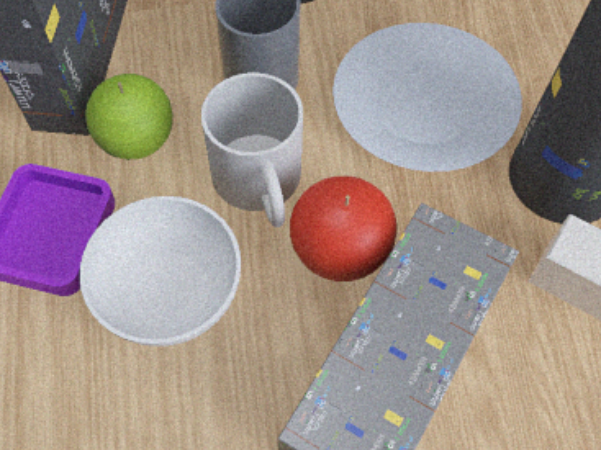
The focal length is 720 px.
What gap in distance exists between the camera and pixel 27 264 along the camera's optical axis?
0.555 m

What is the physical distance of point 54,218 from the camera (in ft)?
1.885

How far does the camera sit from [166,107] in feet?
1.885

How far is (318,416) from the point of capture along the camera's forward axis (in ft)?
1.458

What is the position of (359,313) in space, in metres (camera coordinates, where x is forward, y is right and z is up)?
(0.476, 0.038, -0.058)

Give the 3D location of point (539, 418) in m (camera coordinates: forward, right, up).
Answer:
(0.513, 0.164, -0.134)

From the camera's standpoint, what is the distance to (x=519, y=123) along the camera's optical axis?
2.067 ft

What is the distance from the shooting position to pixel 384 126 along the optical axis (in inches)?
24.41

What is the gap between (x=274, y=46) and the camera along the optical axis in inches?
22.38

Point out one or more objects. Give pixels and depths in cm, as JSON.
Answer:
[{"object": "mug", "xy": [259, 15], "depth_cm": 62.3}]

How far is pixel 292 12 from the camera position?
59.8cm
